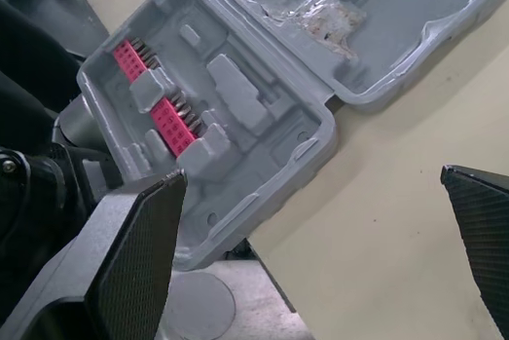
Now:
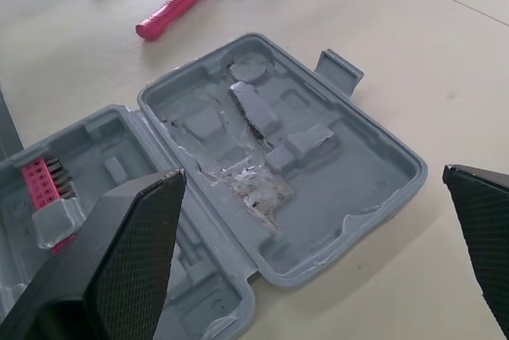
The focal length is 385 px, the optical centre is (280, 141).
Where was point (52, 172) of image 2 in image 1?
[137, 50]
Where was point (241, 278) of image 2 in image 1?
[319, 103]
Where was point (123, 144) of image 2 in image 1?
[193, 12]
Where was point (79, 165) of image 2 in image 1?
[159, 40]
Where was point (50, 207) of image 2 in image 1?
[141, 77]
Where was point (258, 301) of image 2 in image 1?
[341, 127]
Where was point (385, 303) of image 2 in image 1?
[480, 107]
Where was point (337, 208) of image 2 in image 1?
[417, 21]
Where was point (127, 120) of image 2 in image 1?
out of view
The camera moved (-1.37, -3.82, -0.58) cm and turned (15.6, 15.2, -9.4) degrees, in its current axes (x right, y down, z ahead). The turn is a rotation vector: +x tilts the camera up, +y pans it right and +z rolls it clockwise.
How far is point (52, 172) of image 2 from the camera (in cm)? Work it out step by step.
In image 1: (137, 50)
Lens distortion: small
Without the rotation = (137, 50) rotated by (-15.6, -15.2, 9.4) degrees = (24, 118)
Parallax in y = 118 − 172 = -54 px
Pixels from centre = 118 − 141 = -23 px
Depth = (focal length × move down − pixels from centre × move ahead) / parallax = (385 × (-3.82) − (-23) × (-0.58)) / (-54) = (-1470.7 − 13.34) / (-54) = -1484.04 / (-54) = 27.5 cm
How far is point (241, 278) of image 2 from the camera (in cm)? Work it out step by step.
In image 1: (319, 103)
Lens distortion: small
Without the rotation = (319, 103) rotated by (-15.6, -15.2, 9.4) degrees = (213, 207)
Parallax in y = 207 − 278 = -71 px
Pixels from centre = 207 − 141 = 66 px
Depth = (focal length × move down − pixels from centre × move ahead) / parallax = (385 × (-3.82) − 66 × (-0.58)) / (-71) = (-1470.7 − (-38.28)) / (-71) = -1432.42 / (-71) = 20.2 cm
